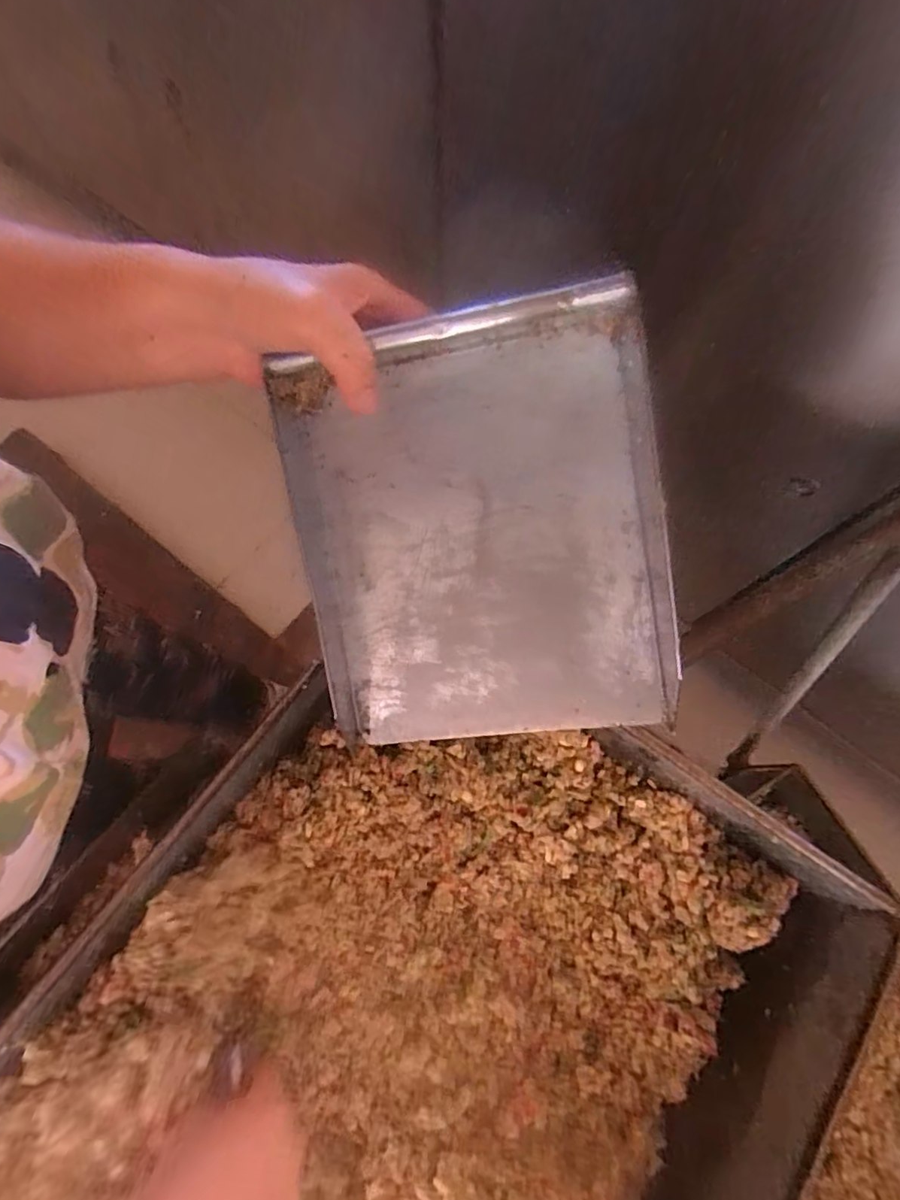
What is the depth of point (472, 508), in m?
0.313
